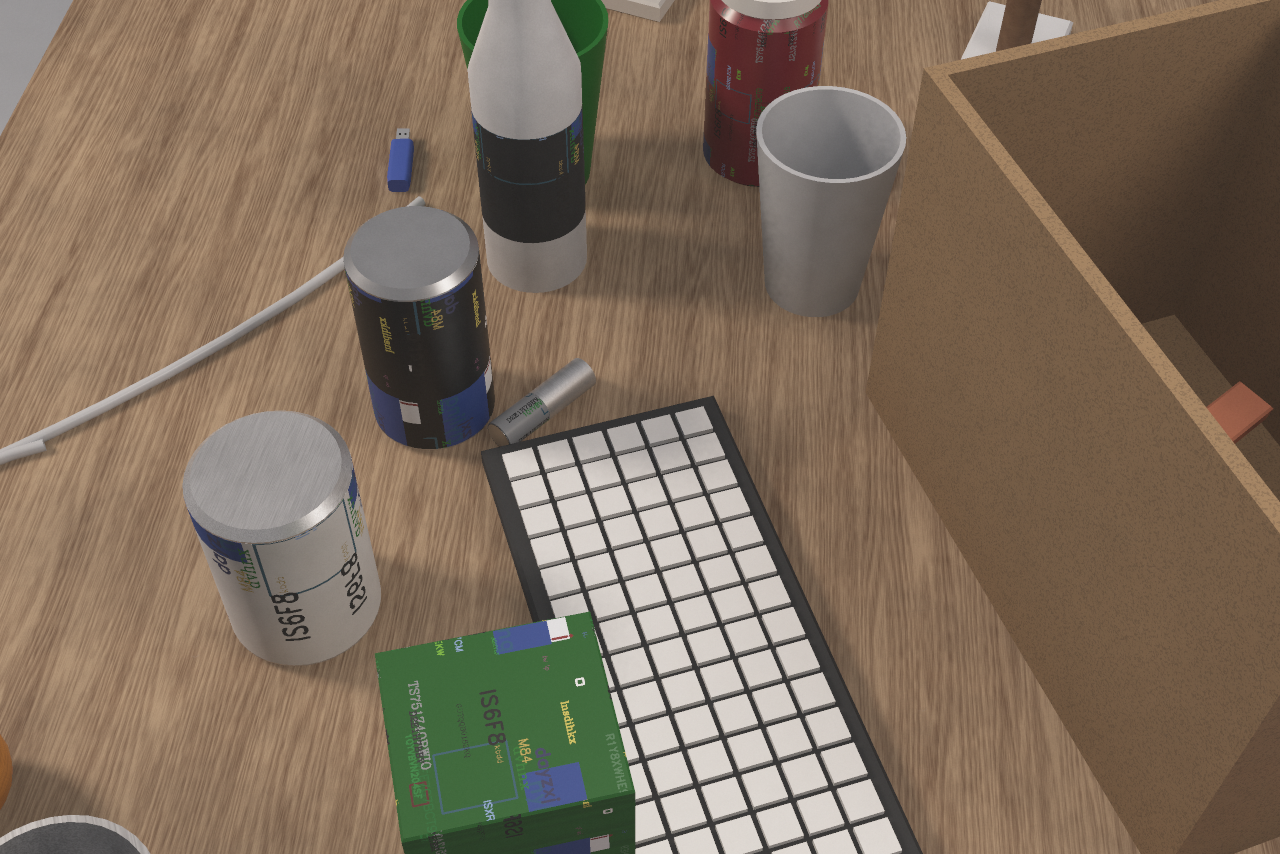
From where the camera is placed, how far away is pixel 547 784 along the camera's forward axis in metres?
0.47

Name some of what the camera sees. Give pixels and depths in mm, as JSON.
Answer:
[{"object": "can", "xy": [422, 325], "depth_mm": 740}, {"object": "cup", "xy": [823, 212], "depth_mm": 808}]

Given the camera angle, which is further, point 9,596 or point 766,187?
point 766,187

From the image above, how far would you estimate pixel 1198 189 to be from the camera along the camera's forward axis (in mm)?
800

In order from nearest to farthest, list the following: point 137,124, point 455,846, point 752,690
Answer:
1. point 455,846
2. point 752,690
3. point 137,124

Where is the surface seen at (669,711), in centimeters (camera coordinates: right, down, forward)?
(1.4, 13.1, 70.4)

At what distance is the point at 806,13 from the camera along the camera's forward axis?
2.829ft

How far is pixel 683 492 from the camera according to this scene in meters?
0.78

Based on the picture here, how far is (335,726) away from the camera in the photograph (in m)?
0.71

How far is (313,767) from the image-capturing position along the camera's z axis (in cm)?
70.0

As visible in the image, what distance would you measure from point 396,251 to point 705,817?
0.999 feet

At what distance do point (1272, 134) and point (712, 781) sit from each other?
422mm

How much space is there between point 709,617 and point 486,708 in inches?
10.31

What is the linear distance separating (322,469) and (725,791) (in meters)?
0.23

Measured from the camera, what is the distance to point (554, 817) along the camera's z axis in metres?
0.47

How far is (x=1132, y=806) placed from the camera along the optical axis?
671 mm

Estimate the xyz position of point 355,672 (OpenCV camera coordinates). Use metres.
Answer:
(-0.137, 0.118, 0.732)
